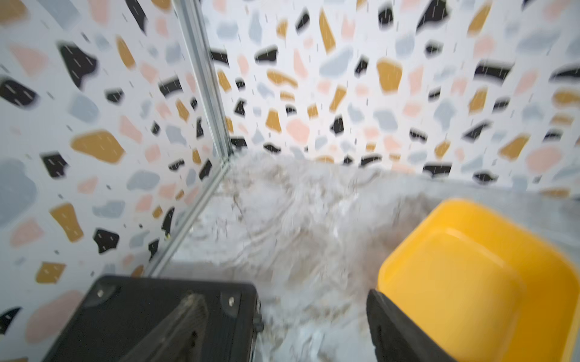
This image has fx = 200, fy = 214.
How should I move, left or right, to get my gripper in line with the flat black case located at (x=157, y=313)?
Left.
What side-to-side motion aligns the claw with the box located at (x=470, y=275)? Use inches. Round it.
Right 11 inches.
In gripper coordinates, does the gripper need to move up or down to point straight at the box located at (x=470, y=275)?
Down.
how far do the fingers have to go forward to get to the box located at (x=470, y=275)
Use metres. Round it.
0.16 metres.
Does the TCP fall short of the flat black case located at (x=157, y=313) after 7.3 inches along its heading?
No.
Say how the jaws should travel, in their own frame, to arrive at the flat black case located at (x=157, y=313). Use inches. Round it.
Left 6 inches, down 5 inches and forward 3 inches.
